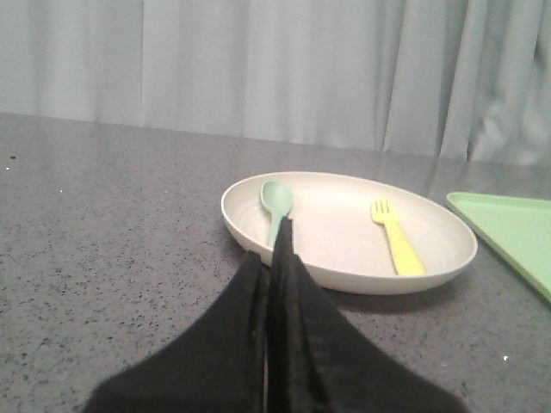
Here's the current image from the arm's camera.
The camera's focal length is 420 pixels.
the surface at [98, 115] depth value = 29 inches
closer to viewer the surface at [86, 89] vs the surface at [278, 364] = the surface at [278, 364]
depth to the surface at [192, 335] = 3 inches
the surface at [256, 215] depth (from camera) = 16 inches
